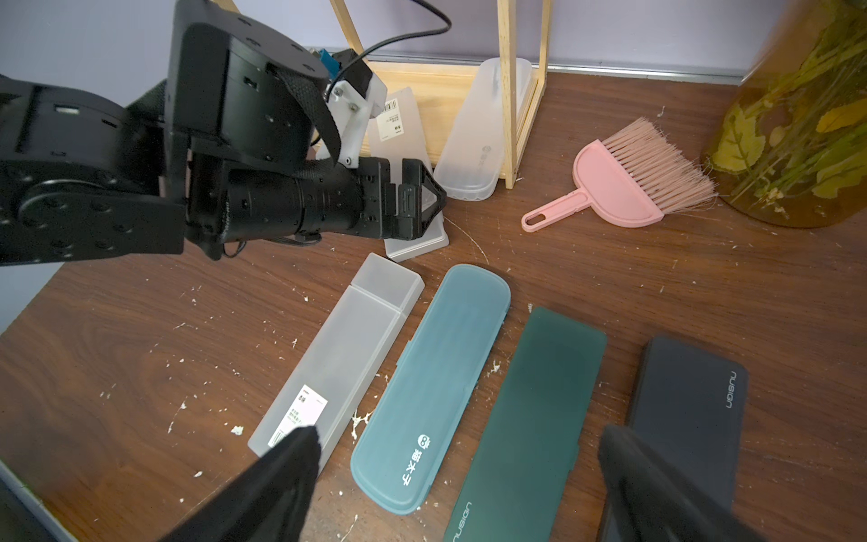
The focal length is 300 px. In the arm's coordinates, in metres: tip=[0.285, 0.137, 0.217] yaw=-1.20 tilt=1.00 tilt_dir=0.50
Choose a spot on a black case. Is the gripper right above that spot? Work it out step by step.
Black case: pixel (684, 416)
Going straight down, the gripper lands at: (491, 455)
Offset right in the picture ≈ 0.150 m
Offset up in the picture ≈ 0.025 m
Picture right, in the arm's axes = (cos(yaw), sin(yaw)) = (cos(-1.20), sin(-1.20)) = (0.362, -0.932)
Picture up, in the arm's axes = (-sin(yaw), cos(yaw)) = (0.932, 0.362)
Move = offset right × picture right + offset up × picture up = 0.150 × (0.362, -0.932) + 0.025 × (0.932, 0.362) = (0.078, -0.131) m
New position = tip + move = (0.285, 0.137) + (0.078, -0.131) = (0.363, 0.006) m
Distance to move = √(0.078² + (-0.131)²) = 0.152 m
Lined up (within 0.02 m)? 0.152 ≥ 0.02, so no
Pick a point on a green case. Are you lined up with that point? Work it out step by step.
Green case: pixel (525, 458)
Going straight down, the gripper lands at: (491, 455)
Offset right in the picture ≈ 0.027 m
Offset up in the picture ≈ -0.002 m
Picture right, in the arm's axes = (cos(yaw), sin(yaw)) = (cos(-1.20), sin(-1.20)) = (0.362, -0.932)
Picture up, in the arm's axes = (-sin(yaw), cos(yaw)) = (0.932, 0.362)
Move = offset right × picture right + offset up × picture up = 0.027 × (0.362, -0.932) + (-0.002) × (0.932, 0.362) = (0.008, -0.026) m
New position = tip + move = (0.285, 0.137) + (0.008, -0.026) = (0.293, 0.111) m
Distance to move = √(0.008² + (-0.026)²) = 0.027 m
Lined up (within 0.02 m)? 0.027 ≥ 0.02, so no
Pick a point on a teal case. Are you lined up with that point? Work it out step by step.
Teal case: pixel (402, 446)
Going straight down, the gripper lands at: (491, 455)
Offset right in the picture ≈ -0.080 m
Offset up in the picture ≈ 0.005 m
Picture right, in the arm's axes = (cos(yaw), sin(yaw)) = (cos(-1.20), sin(-1.20)) = (0.362, -0.932)
Picture up, in the arm's axes = (-sin(yaw), cos(yaw)) = (0.932, 0.362)
Move = offset right × picture right + offset up × picture up = -0.080 × (0.362, -0.932) + 0.005 × (0.932, 0.362) = (-0.024, 0.076) m
New position = tip + move = (0.285, 0.137) + (-0.024, 0.076) = (0.261, 0.213) m
Distance to move = √((-0.024)² + 0.076²) = 0.080 m
Lined up (within 0.02 m)? 0.080 ≥ 0.02, so no
